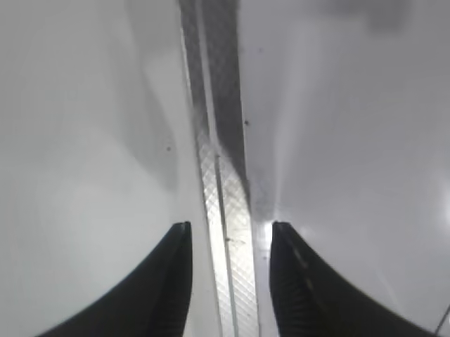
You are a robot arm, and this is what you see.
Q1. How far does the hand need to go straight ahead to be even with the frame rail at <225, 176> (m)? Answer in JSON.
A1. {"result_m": 0.023}

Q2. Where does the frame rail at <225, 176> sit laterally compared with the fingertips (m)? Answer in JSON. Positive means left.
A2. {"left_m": 0.003}

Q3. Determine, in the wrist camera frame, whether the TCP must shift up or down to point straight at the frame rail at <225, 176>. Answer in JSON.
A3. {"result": "up"}

